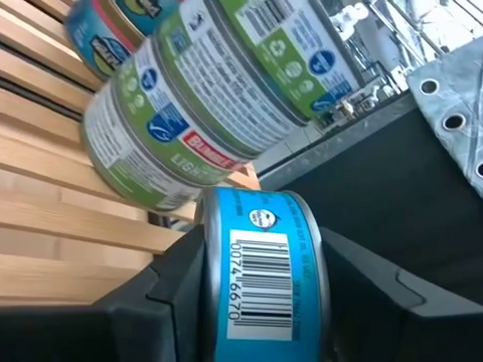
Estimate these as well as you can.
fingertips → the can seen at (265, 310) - 3.2 centimetres
